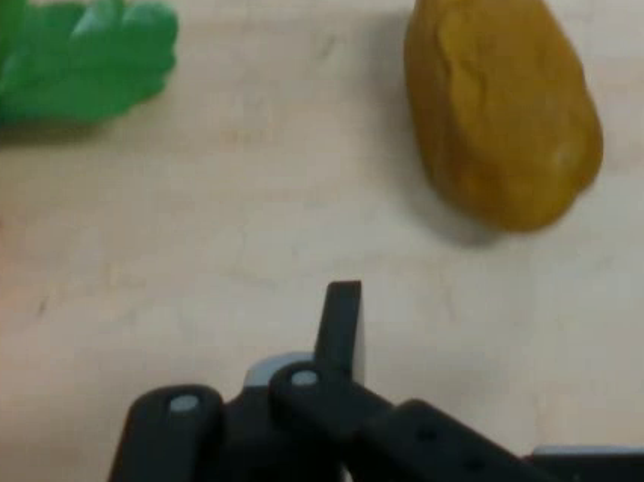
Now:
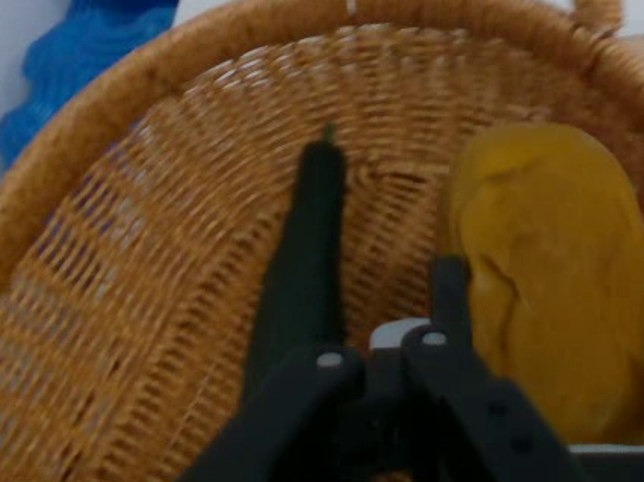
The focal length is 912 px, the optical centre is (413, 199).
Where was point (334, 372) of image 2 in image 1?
on the gripper
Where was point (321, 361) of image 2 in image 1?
on the gripper
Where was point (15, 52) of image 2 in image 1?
out of view
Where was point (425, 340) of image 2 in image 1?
on the gripper
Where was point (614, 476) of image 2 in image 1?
on the gripper
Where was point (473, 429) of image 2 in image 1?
on the gripper
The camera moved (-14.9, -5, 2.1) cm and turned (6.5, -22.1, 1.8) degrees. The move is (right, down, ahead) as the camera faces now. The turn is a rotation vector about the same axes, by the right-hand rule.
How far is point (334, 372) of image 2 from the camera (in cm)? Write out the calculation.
In image 1: it moves with the camera, so can't triangulate
Depth ≈ 13.7 cm
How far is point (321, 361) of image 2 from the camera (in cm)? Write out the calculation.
In image 1: it moves with the camera, so can't triangulate
Depth ≈ 13.9 cm
